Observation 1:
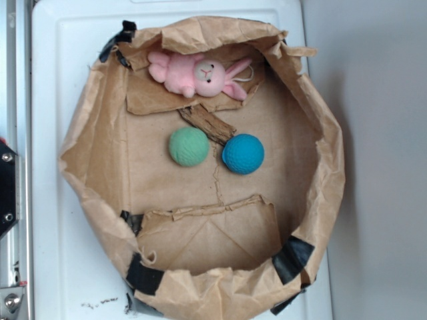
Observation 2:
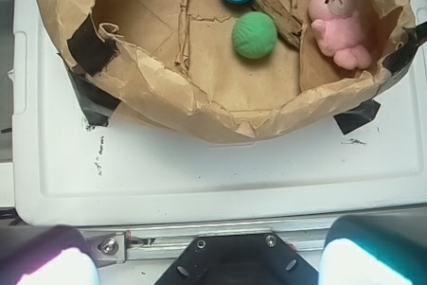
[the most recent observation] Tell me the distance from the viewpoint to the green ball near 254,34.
Roughly 10.7 in.
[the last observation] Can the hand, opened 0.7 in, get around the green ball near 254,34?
No.
